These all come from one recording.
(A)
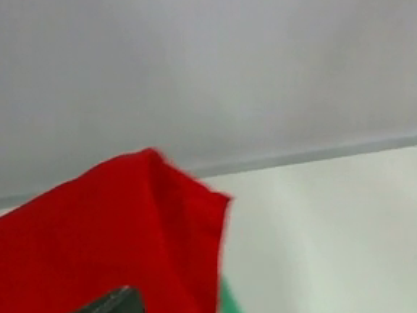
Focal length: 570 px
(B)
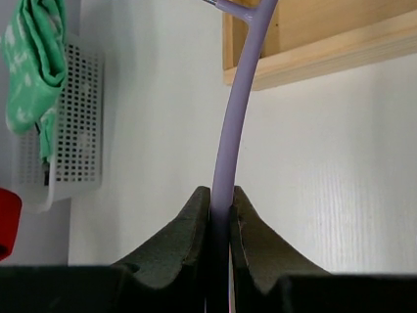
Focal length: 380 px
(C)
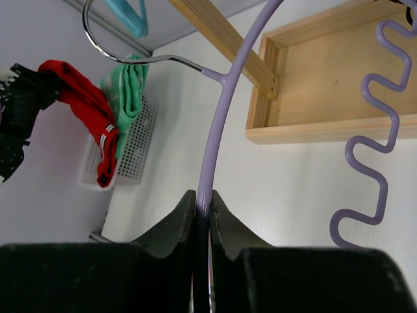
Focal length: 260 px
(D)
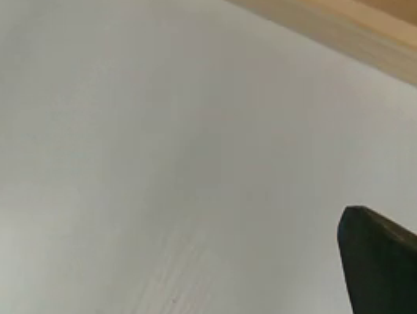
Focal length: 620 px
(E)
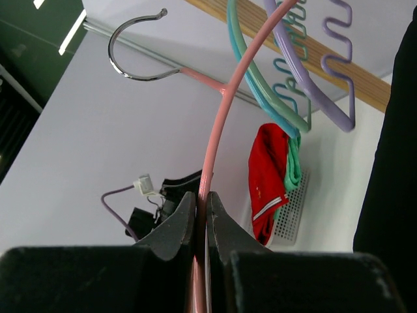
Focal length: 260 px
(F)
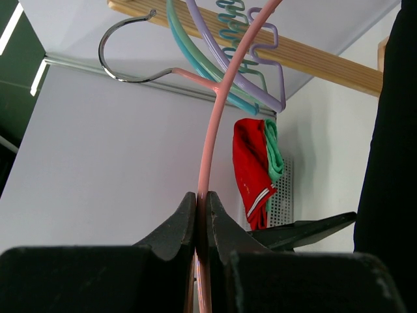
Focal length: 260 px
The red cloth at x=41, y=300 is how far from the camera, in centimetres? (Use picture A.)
33.3 cm.
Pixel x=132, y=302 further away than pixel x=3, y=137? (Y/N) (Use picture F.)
N.
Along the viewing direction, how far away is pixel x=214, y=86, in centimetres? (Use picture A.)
63.5 cm.
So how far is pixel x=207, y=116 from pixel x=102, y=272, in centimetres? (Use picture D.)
12.8 cm.
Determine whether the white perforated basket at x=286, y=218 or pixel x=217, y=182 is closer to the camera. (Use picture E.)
The white perforated basket at x=286, y=218.
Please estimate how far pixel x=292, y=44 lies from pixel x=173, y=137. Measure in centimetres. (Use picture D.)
10.5 cm.
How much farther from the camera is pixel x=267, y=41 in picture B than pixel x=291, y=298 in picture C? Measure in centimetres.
40.0 cm.
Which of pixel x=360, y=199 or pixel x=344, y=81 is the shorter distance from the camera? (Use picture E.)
Pixel x=344, y=81.
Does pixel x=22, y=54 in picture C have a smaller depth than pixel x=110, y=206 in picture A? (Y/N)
N.
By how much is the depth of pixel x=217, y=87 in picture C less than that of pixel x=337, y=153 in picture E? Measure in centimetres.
10.1 cm.
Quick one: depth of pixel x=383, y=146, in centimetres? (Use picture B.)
32.6 cm.
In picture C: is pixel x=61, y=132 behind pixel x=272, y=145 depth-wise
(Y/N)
Y.
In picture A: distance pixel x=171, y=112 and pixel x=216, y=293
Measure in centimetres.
31.2 cm.
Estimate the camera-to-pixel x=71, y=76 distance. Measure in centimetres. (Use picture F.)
96.6 cm.
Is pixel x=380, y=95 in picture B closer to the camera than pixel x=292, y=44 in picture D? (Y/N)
Y.
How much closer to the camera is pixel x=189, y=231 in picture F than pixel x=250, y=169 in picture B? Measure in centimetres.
36.0 cm.
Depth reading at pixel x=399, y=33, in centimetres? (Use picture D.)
36.6 cm.
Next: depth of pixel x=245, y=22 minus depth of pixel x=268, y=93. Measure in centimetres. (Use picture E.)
13.4 cm.
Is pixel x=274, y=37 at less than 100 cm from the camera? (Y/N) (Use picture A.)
Y.
